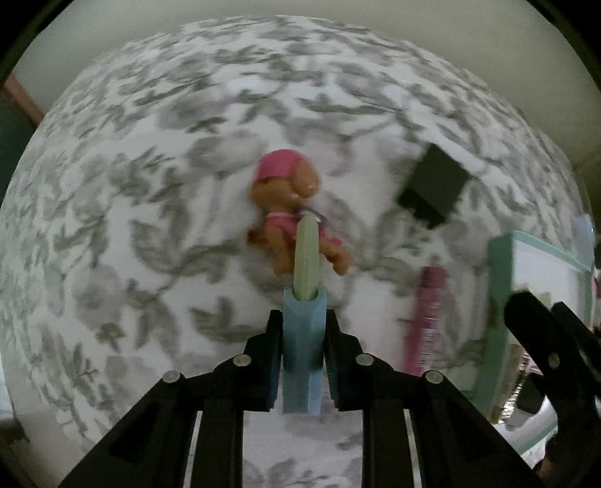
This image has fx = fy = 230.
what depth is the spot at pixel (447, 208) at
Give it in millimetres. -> 126 mm
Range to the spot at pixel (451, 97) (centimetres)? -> 18.0 cm
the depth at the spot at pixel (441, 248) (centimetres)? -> 14.6 cm
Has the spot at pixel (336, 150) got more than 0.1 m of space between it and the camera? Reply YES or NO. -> YES
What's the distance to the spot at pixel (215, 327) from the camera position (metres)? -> 0.132 m
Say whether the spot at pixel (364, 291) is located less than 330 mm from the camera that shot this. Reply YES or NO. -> YES
